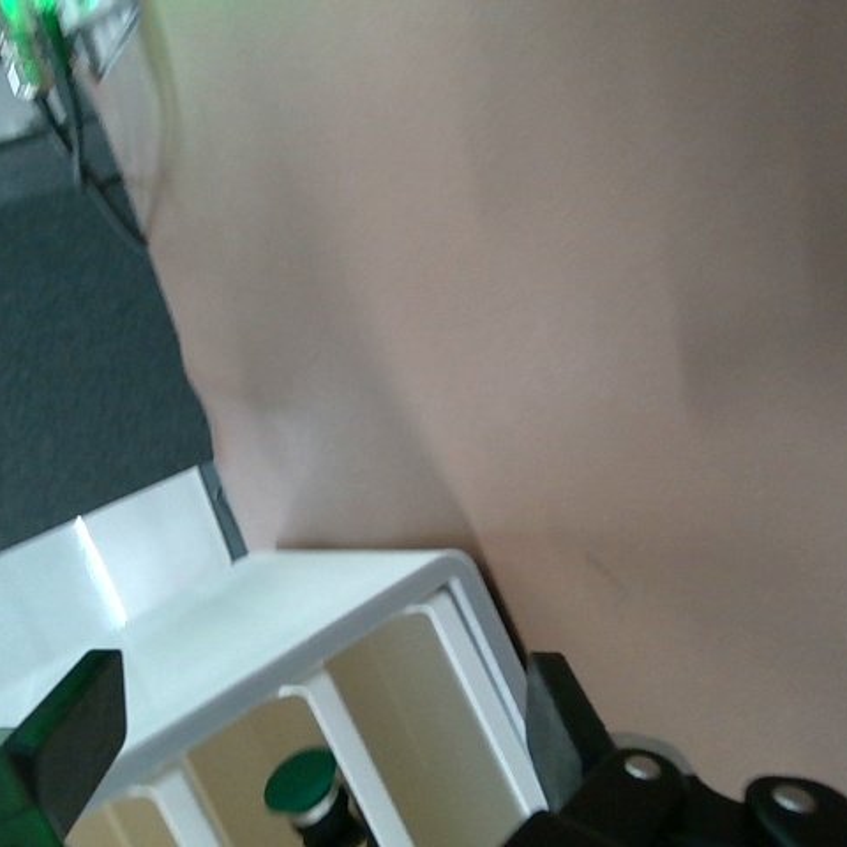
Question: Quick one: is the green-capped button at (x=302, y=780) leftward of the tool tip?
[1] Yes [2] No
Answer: [1]

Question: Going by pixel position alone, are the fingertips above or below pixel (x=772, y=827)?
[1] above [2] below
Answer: [1]

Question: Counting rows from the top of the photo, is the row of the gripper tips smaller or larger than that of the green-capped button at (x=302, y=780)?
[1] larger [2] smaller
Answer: [2]

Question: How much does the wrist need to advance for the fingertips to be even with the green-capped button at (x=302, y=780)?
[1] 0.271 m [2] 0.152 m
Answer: [2]

